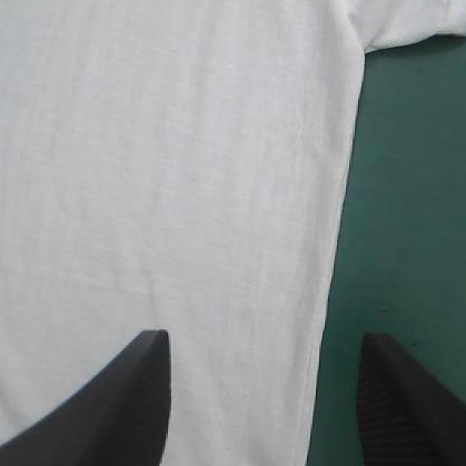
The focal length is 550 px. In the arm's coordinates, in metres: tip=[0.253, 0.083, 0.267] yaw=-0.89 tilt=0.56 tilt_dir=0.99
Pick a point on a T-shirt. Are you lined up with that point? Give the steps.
T-shirt: at (127, 152)
Where the gripper would land: (321, 341)
Offset right in the picture ≈ -0.119 m
Offset up in the picture ≈ 0.112 m
Picture right, in the arm's axes = (cos(yaw), sin(yaw)) = (cos(-0.89), sin(-0.89)) = (0.629, -0.777)
Picture up, in the arm's axes = (-sin(yaw), cos(yaw)) = (0.777, 0.629)
Move = offset right × picture right + offset up × picture up = -0.119 × (0.629, -0.777) + 0.112 × (0.777, 0.629) = (0.012, 0.163) m
Target = tip + move = (0.253, 0.083) + (0.012, 0.163) = (0.265, 0.246) m
Distance to move = √(0.012² + 0.163²) = 0.163 m
Lined up (within 0.02 m)? 0.163 ≥ 0.02, so no
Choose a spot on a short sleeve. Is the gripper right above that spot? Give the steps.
Short sleeve: at (390, 16)
Where the gripper would land: (321, 341)
Offset right in the picture ≈ 0.041 m
Offset up in the picture ≈ 0.190 m
Picture right, in the arm's axes = (cos(yaw), sin(yaw)) = (cos(-0.89), sin(-0.89)) = (0.629, -0.777)
Picture up, in the arm's axes = (-sin(yaw), cos(yaw)) = (0.777, 0.629)
Move = offset right × picture right + offset up × picture up = 0.041 × (0.629, -0.777) + 0.190 × (0.777, 0.629) = (0.173, 0.088) m
Target = tip + move = (0.253, 0.083) + (0.173, 0.088) = (0.426, 0.171) m
Distance to move = √(0.173² + 0.088²) = 0.194 m
Lined up (within 0.02 m)? 0.194 ≥ 0.02, so no
